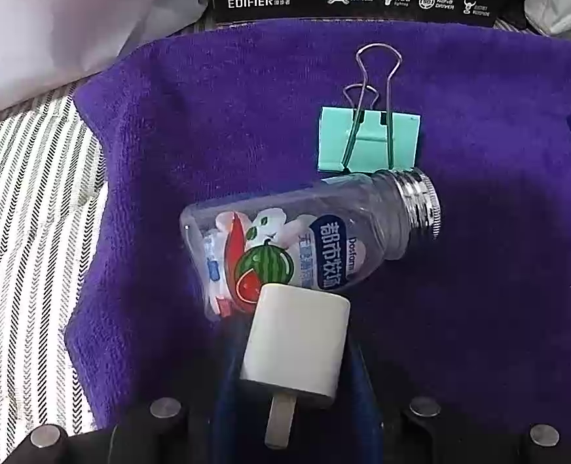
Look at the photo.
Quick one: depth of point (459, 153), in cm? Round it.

17 cm

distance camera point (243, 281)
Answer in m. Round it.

0.11 m

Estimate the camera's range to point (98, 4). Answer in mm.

161 mm

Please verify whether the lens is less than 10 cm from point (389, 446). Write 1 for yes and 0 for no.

1

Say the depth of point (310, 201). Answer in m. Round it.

0.12 m

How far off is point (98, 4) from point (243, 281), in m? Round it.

0.16 m

